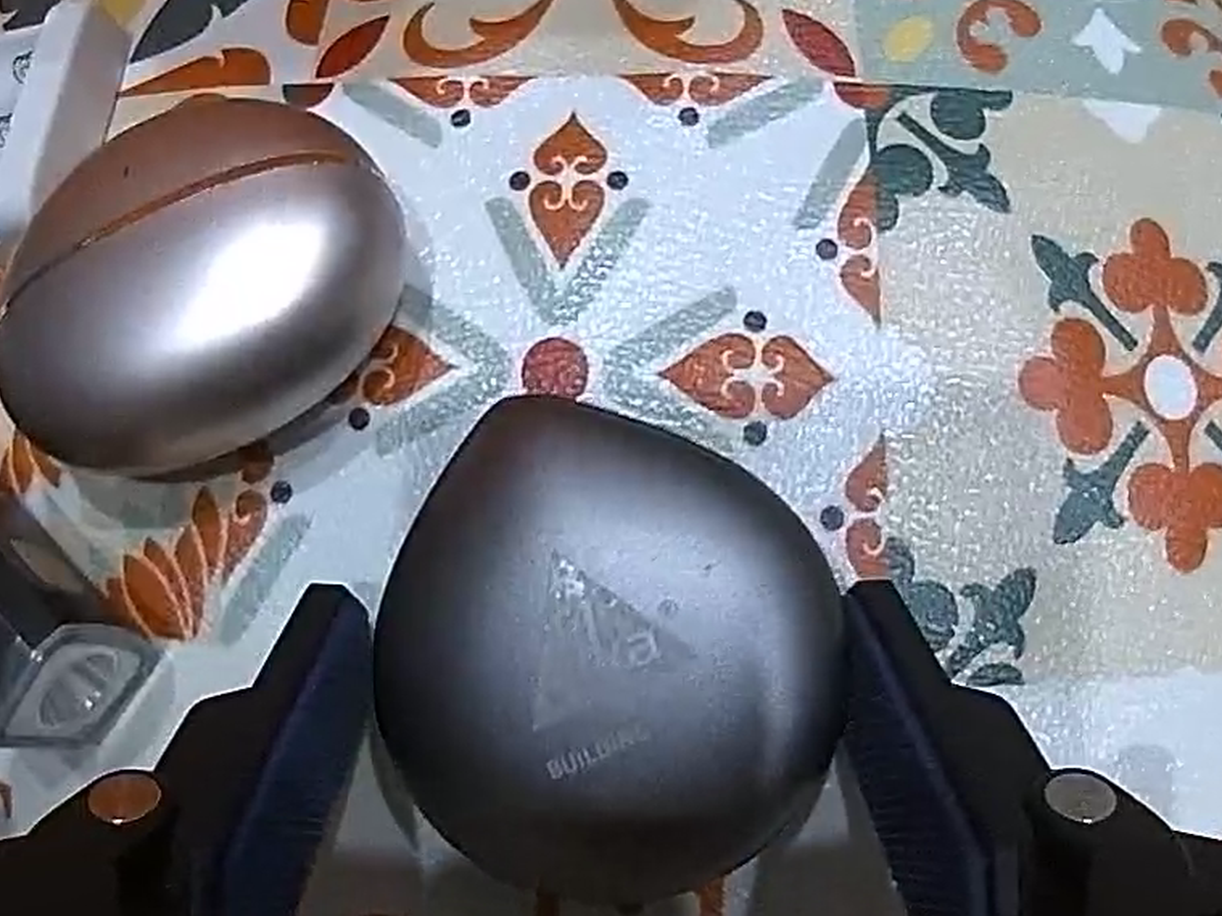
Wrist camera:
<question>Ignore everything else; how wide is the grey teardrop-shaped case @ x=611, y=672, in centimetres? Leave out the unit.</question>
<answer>5</answer>
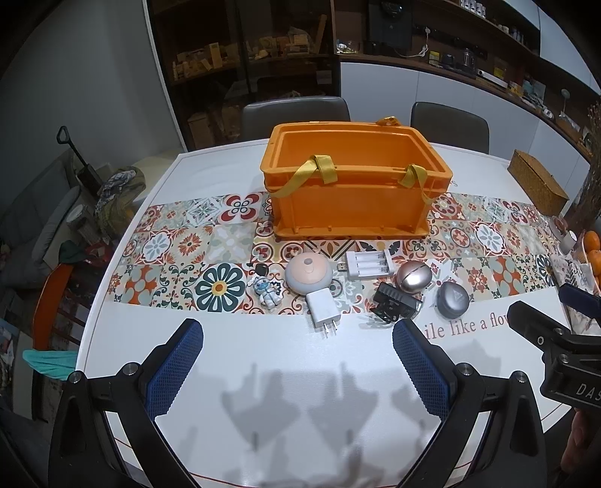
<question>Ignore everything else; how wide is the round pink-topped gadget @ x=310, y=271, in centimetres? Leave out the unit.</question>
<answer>7</answer>
